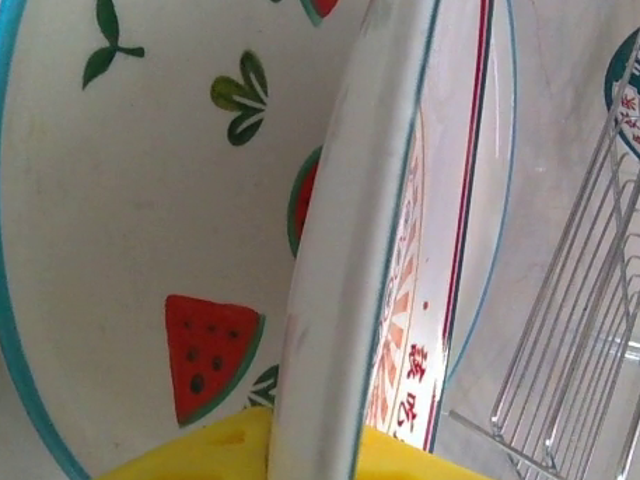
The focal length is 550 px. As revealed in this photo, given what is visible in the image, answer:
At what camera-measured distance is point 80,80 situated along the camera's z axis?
0.339 ft

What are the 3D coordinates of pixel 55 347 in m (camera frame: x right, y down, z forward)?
(-0.054, 0.022, 0.109)

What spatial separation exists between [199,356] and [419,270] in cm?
8.0

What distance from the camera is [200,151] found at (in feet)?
0.421

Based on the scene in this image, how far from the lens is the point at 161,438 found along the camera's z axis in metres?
0.131

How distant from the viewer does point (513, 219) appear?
30.9 centimetres

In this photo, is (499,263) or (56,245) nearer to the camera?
(56,245)

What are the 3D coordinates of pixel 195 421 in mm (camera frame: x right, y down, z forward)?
(-31, 45, 133)

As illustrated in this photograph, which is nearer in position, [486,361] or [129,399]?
[129,399]

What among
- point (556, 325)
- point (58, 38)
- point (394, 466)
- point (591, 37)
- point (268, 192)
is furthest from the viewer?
point (556, 325)

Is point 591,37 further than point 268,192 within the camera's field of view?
Yes

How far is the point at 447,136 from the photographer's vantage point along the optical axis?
6.73 inches

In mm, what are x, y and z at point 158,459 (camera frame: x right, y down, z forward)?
(-22, 29, 72)

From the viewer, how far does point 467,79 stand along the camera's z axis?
0.166 meters

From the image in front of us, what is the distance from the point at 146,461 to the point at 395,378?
115mm

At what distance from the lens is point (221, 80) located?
0.128 metres

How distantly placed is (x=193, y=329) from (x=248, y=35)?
72mm

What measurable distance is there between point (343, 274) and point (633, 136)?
371 mm

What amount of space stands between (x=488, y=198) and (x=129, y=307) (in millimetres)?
165

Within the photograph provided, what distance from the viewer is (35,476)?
110 millimetres

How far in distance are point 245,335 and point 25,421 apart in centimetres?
5.6

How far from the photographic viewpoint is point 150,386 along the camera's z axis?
0.127 metres

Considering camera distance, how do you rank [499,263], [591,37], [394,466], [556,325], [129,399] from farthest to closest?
[556,325] > [591,37] > [499,263] > [129,399] > [394,466]
